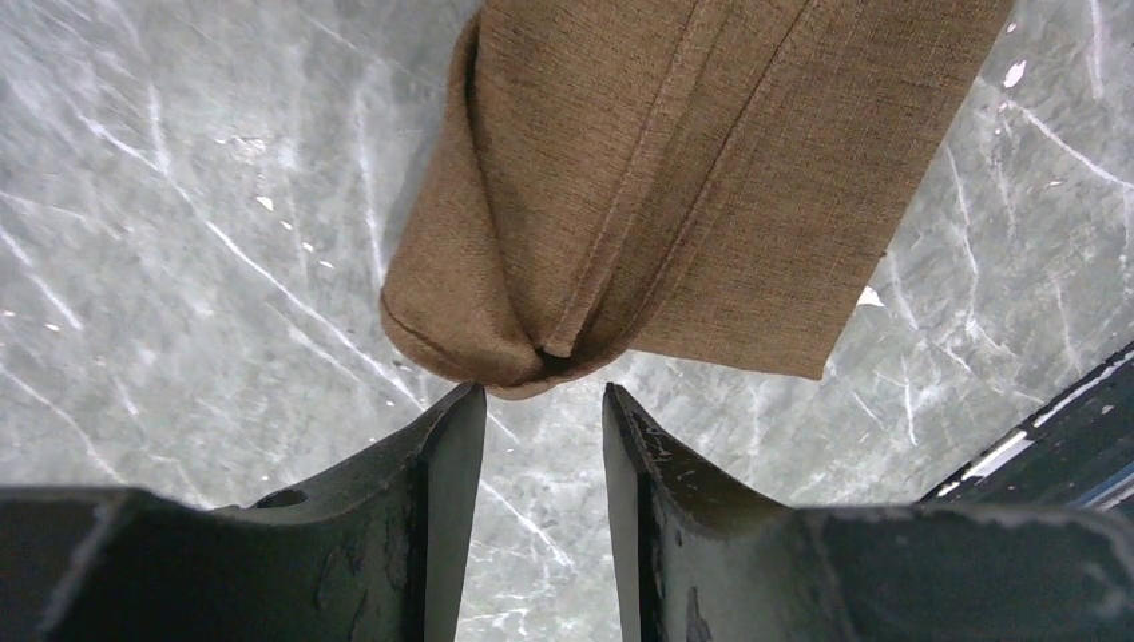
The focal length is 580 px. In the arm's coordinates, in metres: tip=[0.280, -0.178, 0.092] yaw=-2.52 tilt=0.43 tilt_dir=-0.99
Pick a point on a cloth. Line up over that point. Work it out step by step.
Cloth: pixel (686, 146)
Spot straight below the gripper: (546, 293)
Gap right in the image ≈ 0.047 m
Gap up in the image ≈ 0.050 m
Image right, in the arm's axes = (cos(yaw), sin(yaw)) = (cos(-2.52), sin(-2.52)) = (-0.813, -0.582)
Image up, in the arm's axes = (-sin(yaw), cos(yaw)) = (0.582, -0.813)
Move = gap right * image right + gap up * image up = 0.047 * (-0.813, -0.582) + 0.050 * (0.582, -0.813) = (-0.009, -0.068) m
Target = tip + move = (0.280, -0.178) + (-0.009, -0.068) = (0.271, -0.246) m
Distance to move = sqrt((-0.009)^2 + (-0.068)^2) = 0.069 m
Already lined up (within 0.02 m)? 0.069 >= 0.02, so no
